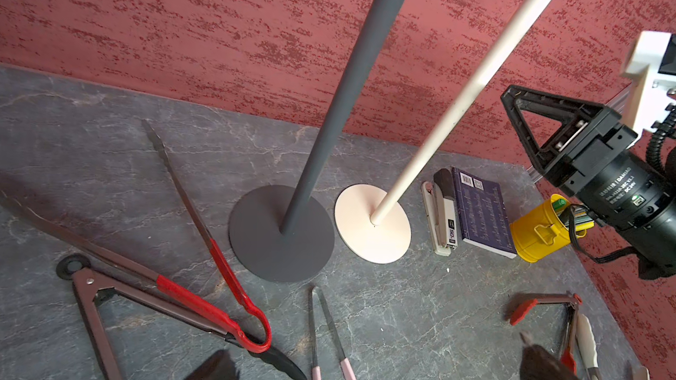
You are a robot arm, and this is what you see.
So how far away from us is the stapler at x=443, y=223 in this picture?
about 51.6 cm

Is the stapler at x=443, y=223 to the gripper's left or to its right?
right

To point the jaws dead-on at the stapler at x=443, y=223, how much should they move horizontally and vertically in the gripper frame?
11.5 cm right, 18.5 cm down

